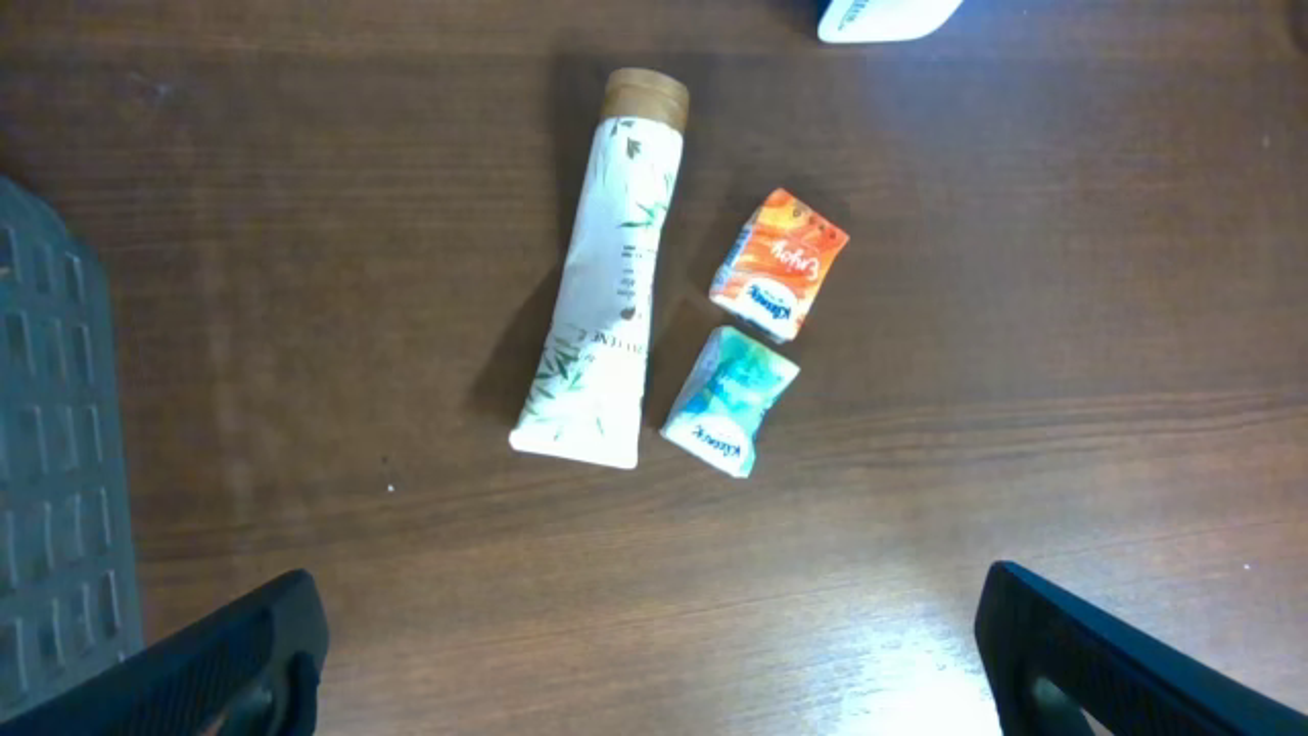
Quick one: depth of the grey bin at [70, 606] (cm)? -> Approximately 26.3 cm
Guess how far the green packet at [738, 381] is from the lens. (Unit: cm) -> Approximately 36.5 cm
What is the longest dimension of the green packet at [738, 381] (cm)? -> Approximately 7.1 cm
How wide is the green packet at [738, 381] from the gripper's point of view (cm)? -> Approximately 4.8 cm
